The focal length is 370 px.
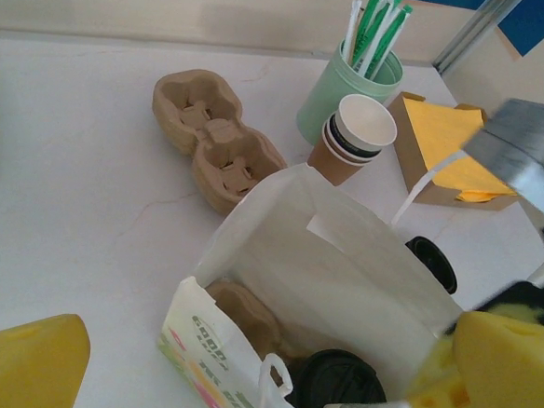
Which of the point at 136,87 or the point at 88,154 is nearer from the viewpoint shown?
the point at 88,154

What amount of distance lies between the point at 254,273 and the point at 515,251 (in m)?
0.534

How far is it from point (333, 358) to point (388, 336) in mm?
55

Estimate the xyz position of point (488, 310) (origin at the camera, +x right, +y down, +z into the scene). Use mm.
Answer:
(85, 42, 146)

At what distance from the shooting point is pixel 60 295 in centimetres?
38.7

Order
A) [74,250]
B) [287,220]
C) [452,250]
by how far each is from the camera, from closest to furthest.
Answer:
1. [287,220]
2. [74,250]
3. [452,250]

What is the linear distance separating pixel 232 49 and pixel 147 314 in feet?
1.643

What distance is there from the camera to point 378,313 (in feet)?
0.968

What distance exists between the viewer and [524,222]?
0.708 m

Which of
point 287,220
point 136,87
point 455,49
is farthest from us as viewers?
point 455,49

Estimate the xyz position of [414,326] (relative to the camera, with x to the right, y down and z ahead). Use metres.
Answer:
(0.107, 0.092, 0.279)

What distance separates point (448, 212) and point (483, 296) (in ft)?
0.486

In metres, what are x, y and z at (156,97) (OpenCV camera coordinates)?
(-0.147, -0.136, 0.459)

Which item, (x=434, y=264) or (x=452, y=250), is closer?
(x=434, y=264)

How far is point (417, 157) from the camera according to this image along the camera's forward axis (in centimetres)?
62.3

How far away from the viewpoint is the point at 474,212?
0.673 meters

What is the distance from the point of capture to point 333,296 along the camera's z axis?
320mm

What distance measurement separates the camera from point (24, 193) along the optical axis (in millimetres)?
424

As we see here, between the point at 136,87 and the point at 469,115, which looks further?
the point at 469,115

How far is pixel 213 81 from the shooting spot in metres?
0.507

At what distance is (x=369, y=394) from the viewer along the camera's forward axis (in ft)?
1.037

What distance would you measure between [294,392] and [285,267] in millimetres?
104

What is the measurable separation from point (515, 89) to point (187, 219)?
74.8cm
